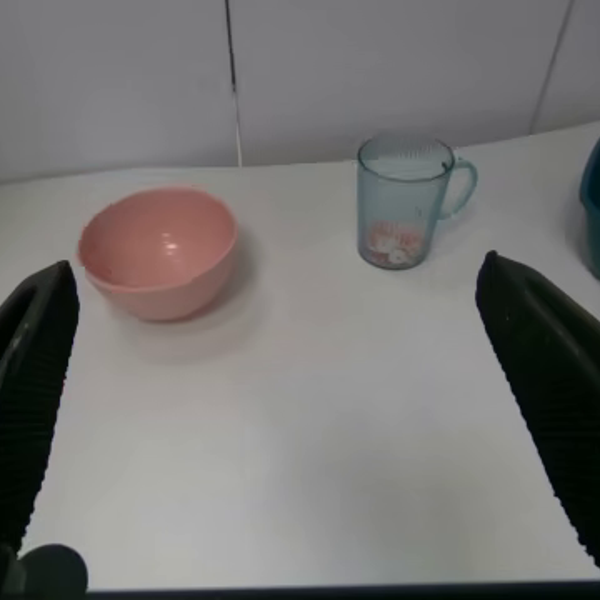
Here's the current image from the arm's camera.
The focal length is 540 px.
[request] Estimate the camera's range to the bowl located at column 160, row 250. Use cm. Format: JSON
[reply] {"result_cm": 56.2}
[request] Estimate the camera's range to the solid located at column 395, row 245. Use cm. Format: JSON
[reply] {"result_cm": 51.0}
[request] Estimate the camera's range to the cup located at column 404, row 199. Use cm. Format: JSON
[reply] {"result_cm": 46.9}
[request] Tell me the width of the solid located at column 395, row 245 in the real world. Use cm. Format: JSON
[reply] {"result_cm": 5.6}
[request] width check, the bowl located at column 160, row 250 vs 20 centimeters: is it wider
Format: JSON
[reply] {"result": false}
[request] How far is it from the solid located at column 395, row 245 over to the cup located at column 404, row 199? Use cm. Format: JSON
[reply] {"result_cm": 5.5}
